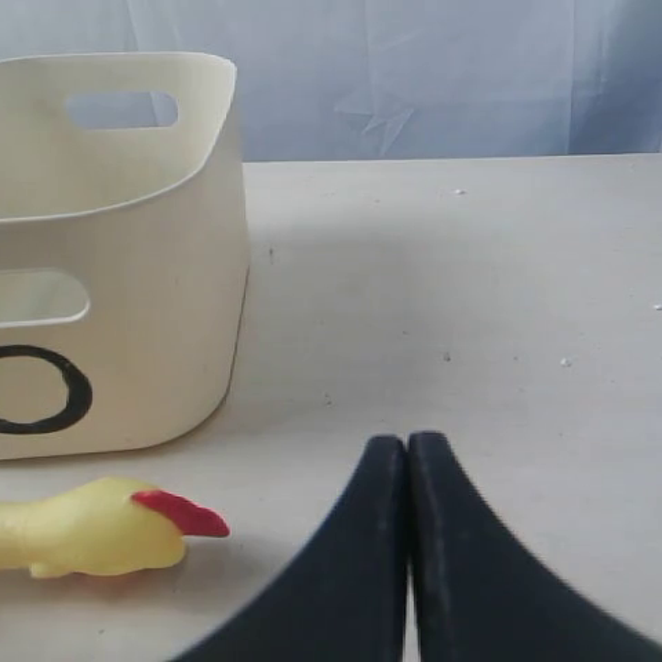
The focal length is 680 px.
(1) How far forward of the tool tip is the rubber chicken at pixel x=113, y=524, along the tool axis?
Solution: I'd say 5.0 in.
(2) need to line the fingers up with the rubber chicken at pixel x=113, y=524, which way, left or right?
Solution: Left!
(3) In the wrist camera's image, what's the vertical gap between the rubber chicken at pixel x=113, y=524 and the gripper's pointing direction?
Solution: The rubber chicken at pixel x=113, y=524 is 4.2 in down.
